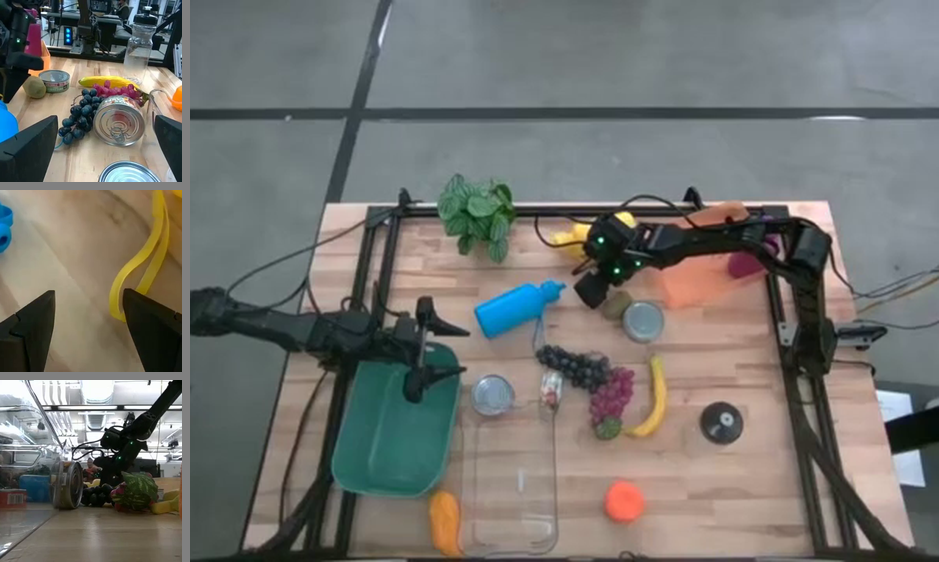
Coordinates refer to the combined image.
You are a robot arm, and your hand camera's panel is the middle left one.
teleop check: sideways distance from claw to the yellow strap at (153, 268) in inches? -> right: 1.4 in
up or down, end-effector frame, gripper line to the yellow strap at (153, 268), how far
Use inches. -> up: 0.7 in
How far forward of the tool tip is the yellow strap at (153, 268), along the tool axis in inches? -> 0.3 in
